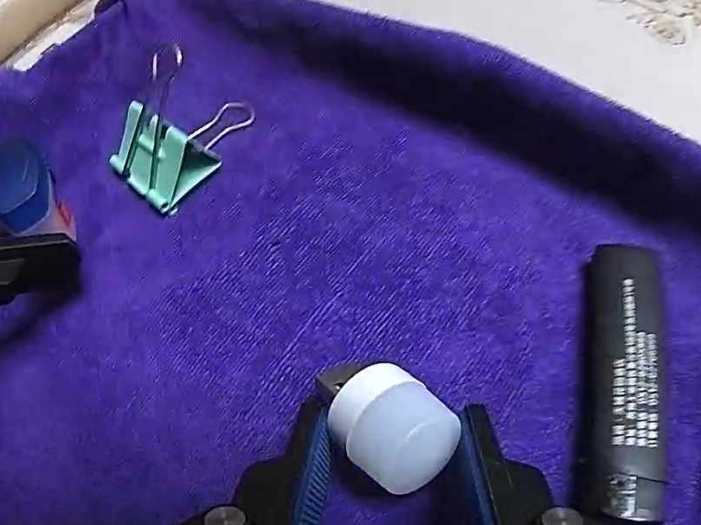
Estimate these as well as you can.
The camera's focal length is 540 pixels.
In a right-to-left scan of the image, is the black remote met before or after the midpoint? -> before
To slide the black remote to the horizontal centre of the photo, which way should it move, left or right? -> left
